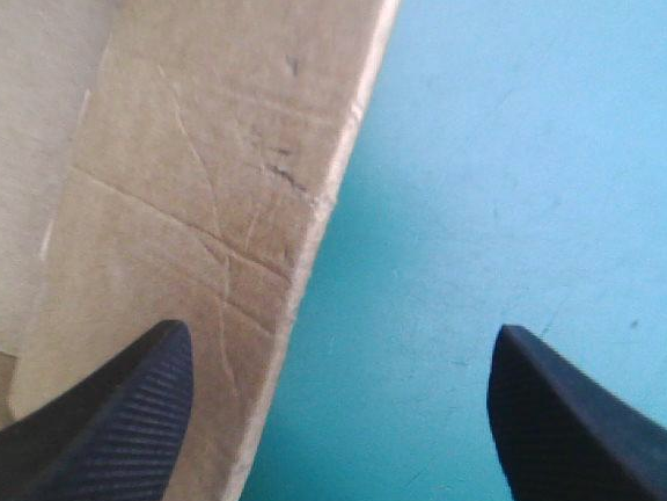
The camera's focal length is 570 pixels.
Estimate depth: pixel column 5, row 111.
about 21.8 cm
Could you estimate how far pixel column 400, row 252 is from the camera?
about 23.6 cm
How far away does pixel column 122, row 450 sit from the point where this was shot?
about 9.0 cm
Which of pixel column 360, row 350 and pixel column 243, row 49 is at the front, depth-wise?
pixel column 243, row 49
